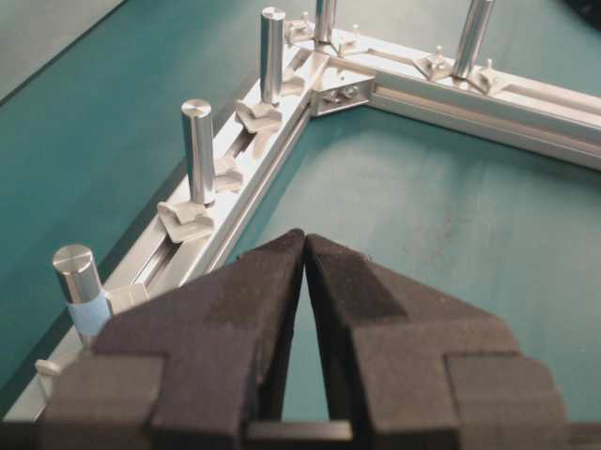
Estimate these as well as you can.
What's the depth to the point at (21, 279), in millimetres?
Depth: 275 millimetres.

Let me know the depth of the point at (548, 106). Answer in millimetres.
That's 346 millimetres.

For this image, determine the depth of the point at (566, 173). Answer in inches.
I'd estimate 13.5 inches.

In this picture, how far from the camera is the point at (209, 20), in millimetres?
Around 435 millimetres.

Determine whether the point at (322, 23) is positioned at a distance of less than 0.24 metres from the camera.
no

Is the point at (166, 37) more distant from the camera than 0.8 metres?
no

